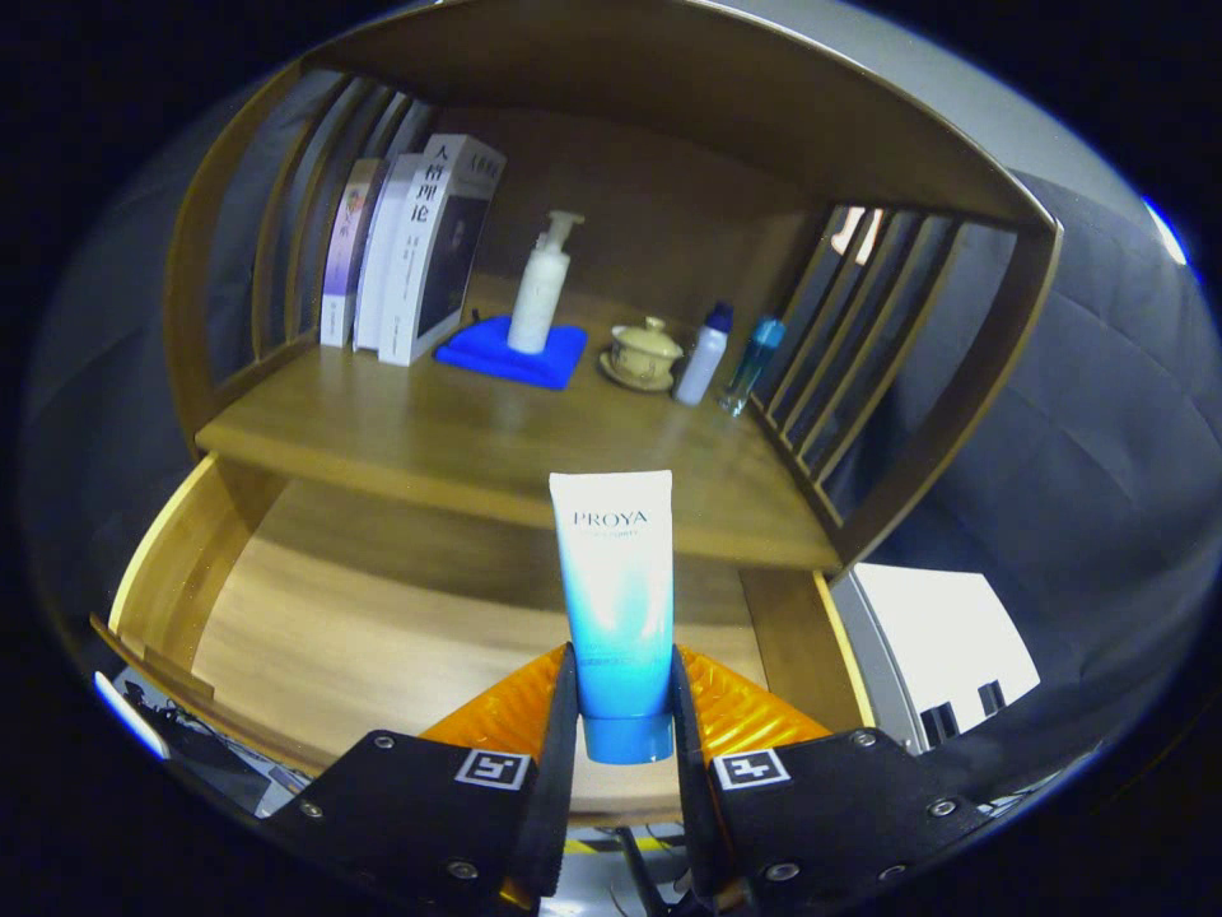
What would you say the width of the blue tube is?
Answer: It's about 3.4 cm across.
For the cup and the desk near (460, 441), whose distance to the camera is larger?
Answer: It's the cup.
